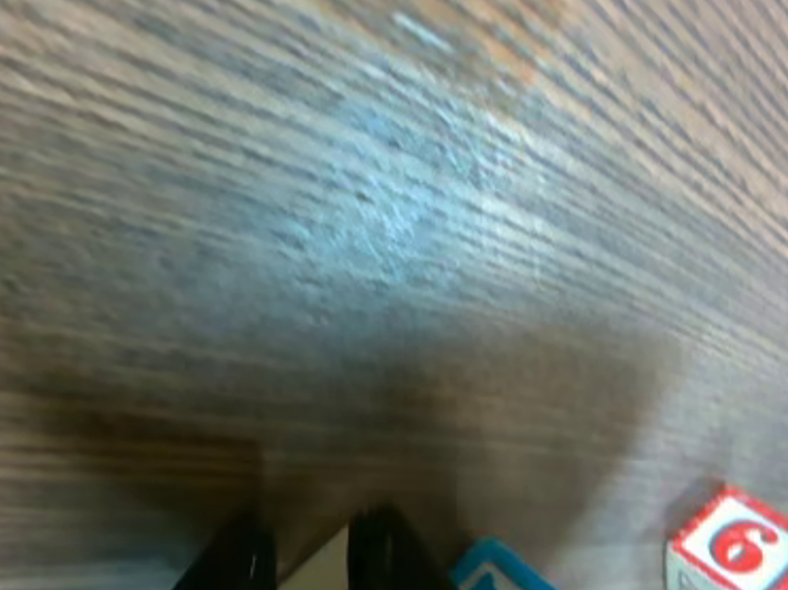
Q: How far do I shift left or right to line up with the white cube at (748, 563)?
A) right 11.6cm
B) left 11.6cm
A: A
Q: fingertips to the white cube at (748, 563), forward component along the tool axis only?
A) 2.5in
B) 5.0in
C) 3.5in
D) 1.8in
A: A
